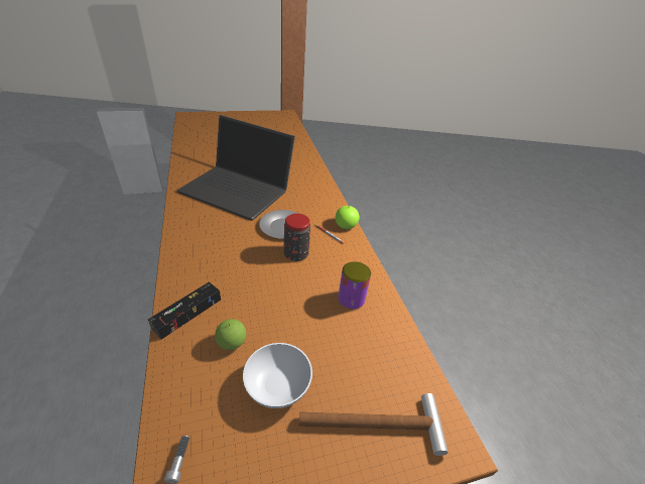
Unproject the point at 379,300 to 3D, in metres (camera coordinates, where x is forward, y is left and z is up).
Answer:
(0.970, -0.156, -0.161)

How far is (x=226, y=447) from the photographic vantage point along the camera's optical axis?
0.662 meters

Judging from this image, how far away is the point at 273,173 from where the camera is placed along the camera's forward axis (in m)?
1.348

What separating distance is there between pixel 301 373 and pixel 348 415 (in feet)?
0.433

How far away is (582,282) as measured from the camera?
7.360 ft

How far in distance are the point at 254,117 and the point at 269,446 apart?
5.435ft

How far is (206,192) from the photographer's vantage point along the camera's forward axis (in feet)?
4.255

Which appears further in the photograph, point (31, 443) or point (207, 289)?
point (31, 443)

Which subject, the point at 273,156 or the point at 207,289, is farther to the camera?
the point at 273,156

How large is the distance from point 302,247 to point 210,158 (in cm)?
74.6

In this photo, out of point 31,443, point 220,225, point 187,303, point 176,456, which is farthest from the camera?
point 31,443

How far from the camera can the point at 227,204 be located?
1.248 metres

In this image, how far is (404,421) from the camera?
2.291 feet

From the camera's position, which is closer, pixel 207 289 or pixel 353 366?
pixel 353 366

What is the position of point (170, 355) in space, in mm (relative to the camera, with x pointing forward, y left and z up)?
(797, 341, -255)

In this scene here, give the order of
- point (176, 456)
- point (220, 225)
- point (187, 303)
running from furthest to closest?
point (220, 225), point (187, 303), point (176, 456)

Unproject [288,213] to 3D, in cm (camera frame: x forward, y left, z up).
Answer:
(123.3, 11.7, 10.0)

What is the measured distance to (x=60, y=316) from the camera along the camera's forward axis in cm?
175.8

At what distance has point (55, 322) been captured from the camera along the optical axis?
1.729m

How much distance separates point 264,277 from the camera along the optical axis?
1004 mm

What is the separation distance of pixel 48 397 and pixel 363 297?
142.5cm

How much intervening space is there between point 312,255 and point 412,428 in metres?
0.550

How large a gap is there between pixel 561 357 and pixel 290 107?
6.463 ft
